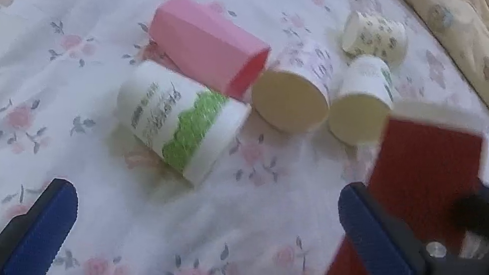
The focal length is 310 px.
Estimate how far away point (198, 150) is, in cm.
19.4
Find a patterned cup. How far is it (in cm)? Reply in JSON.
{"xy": [186, 122], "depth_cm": 19.6}
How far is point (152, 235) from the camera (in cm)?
20.5
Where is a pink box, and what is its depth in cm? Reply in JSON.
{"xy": [214, 52], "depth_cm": 23.7}
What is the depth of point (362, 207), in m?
0.089
